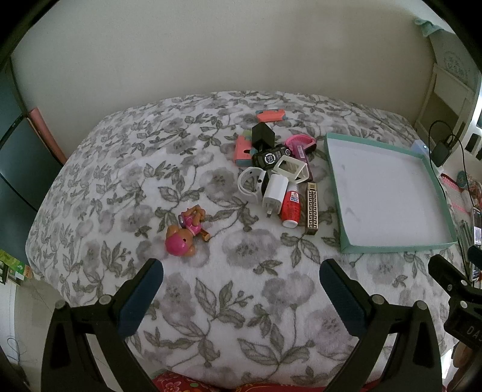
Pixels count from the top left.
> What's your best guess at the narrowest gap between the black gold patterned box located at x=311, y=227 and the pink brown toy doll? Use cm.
13.3
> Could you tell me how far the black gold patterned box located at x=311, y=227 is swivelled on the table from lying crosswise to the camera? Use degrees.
79
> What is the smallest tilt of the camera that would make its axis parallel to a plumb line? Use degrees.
36
